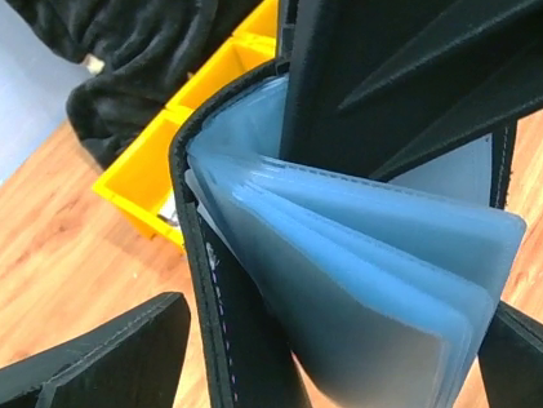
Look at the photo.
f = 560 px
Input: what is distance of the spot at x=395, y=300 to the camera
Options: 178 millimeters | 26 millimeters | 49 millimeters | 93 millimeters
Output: 93 millimeters
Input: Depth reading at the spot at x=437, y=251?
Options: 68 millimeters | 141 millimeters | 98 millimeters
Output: 98 millimeters
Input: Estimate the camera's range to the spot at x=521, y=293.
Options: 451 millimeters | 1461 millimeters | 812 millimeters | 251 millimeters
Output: 451 millimeters
